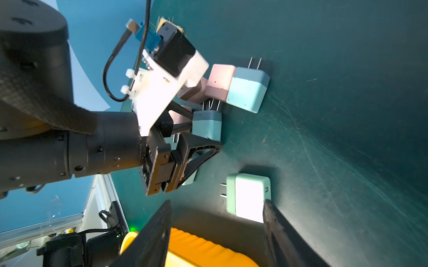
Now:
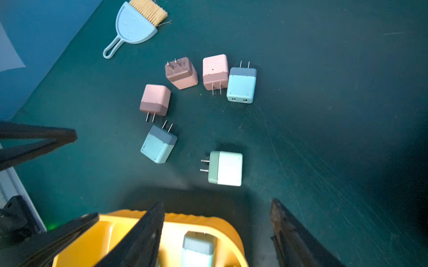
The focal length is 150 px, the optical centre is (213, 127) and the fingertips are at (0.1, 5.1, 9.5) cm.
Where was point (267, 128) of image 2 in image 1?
[302, 140]
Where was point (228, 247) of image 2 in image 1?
out of view
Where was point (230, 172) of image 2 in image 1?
[251, 203]
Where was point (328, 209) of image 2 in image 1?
out of view
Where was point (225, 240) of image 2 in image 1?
out of view
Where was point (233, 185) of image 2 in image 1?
[255, 220]
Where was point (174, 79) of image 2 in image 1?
[186, 98]
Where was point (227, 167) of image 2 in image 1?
[247, 196]
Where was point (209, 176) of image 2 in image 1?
[227, 206]
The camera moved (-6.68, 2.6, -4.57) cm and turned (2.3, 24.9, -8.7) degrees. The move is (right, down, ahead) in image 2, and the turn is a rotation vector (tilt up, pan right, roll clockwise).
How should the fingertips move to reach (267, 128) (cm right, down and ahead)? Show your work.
Match in image 1: (302, 140)
Lens distortion: small
Corrected for the turn = (302, 140) rotated by (-2.3, -24.9, 8.7) degrees = (226, 151)
Shift in x = 226 − 267 = -41 px
Pixels from centre = 226 − 213 = 13 px
Depth = (focal length × move right − pixels from centre × move ahead) ÷ shift = (150 × (-6.68) − 13 × (-4.57)) ÷ (-41) = (-1002 − (-59.41)) ÷ (-41) = -942.59 ÷ (-41) = 23.0 cm
Right of the camera = (x − centre x) × depth ÷ focal length = (267 − 213) × 23.0 ÷ 150 = 8.3 cm
Down from the camera = (y − centre y) × depth ÷ focal length = (128 − 127) × 23.0 ÷ 150 = 0.2 cm
From the fingertips = (right, down, depth) − fingertips = (8.3, 0.2, 23.0) − (0.1, 5.1, 9.5) = (8.2, -4.9, 13.5) cm
Would the fingertips close on that exact spot? no
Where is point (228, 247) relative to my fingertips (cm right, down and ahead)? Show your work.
Match in image 1: out of view, so can't triangulate
Estimated depth ≈ 20.4 cm
Right of the camera ≈ 2.0 cm
Down from the camera ≈ 15.4 cm
From the fingertips = (right, down, depth) − fingertips = (2.0, 15.4, 20.4) − (0.1, 5.1, 9.5) = (1.9, 10.3, 10.9) cm
Would the fingertips close on that exact spot? no
